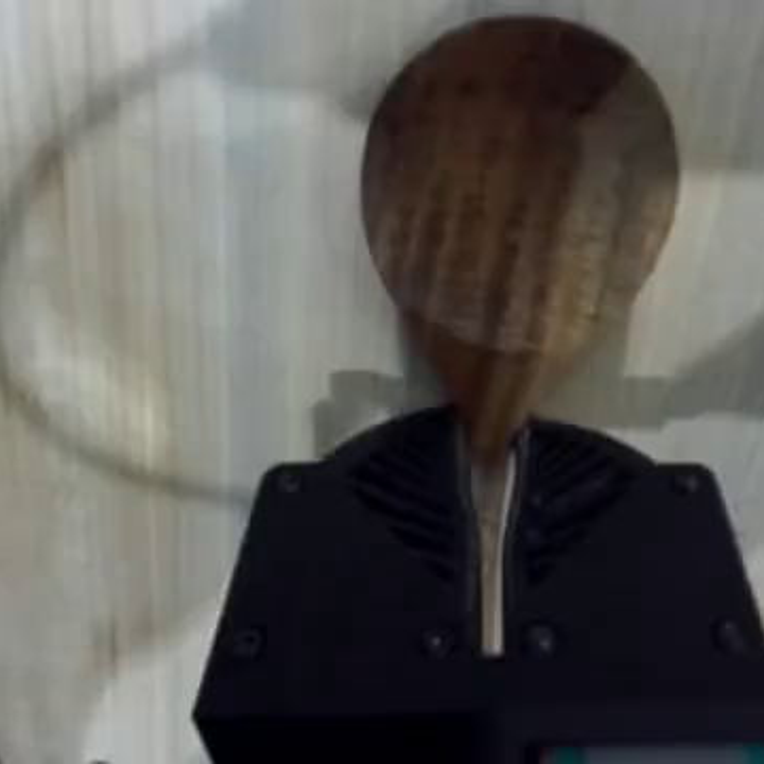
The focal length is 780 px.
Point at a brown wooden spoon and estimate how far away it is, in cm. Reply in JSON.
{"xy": [521, 160], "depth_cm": 17.7}
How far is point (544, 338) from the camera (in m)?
0.201
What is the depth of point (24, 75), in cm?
17.7
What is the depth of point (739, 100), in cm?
17.4
